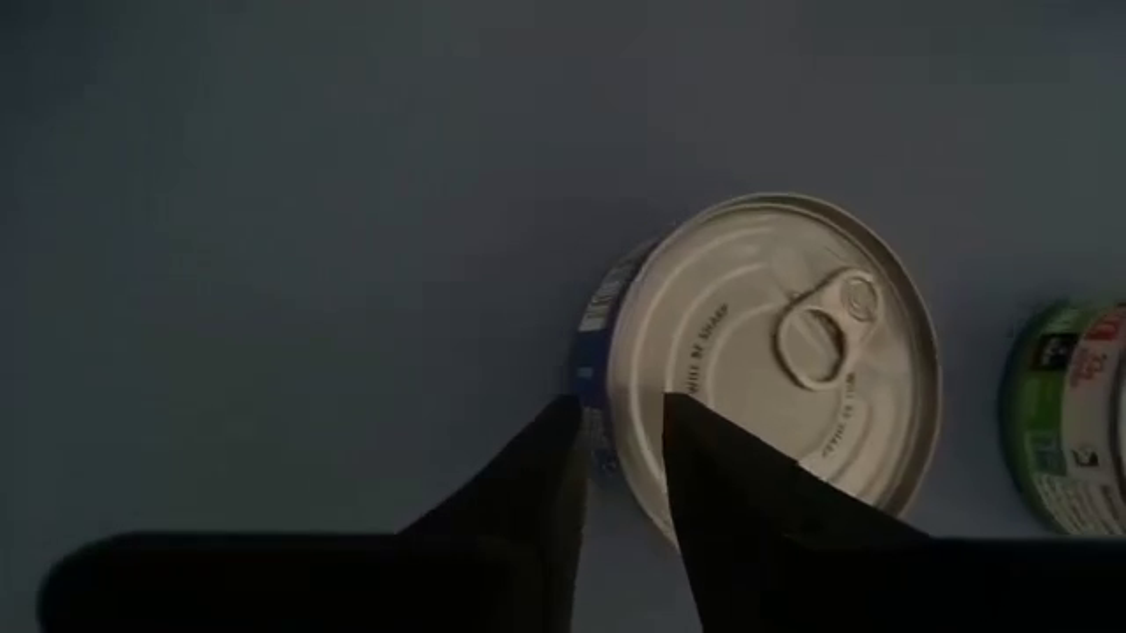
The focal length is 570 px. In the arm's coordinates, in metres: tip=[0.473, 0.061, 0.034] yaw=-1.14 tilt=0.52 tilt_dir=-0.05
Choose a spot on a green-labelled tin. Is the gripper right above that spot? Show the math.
Green-labelled tin: at (1061, 392)
Where the gripper would land: (614, 416)
Error right in the picture ≈ 0.147 m
Error up in the picture ≈ 0.004 m
Picture right, in the arm's axes = (cos(yaw), sin(yaw)) = (cos(-1.14), sin(-1.14)) = (0.418, -0.909)
Picture up, in the arm's axes = (-sin(yaw), cos(yaw)) = (0.909, 0.418)
Move = error right * picture right + error up * picture up = 0.147 * (0.418, -0.909) + 0.004 * (0.909, 0.418) = (0.065, -0.132) m
Target = tip + move = (0.473, 0.061) + (0.065, -0.132) = (0.538, -0.071) m
Length of the move = sqrt(0.065^2 + (-0.132)^2) = 0.147 m
Lined up (within 0.02 m)? 0.147 >= 0.02, so no
